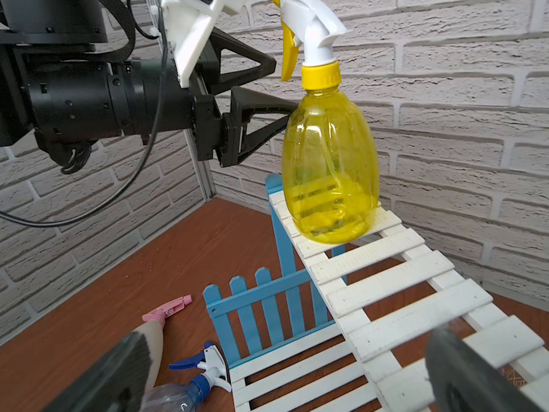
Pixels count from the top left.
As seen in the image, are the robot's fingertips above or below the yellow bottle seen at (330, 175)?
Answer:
below
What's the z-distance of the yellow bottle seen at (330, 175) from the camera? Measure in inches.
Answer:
approx. 9.3in
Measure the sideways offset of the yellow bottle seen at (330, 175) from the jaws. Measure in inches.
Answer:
1.2in right
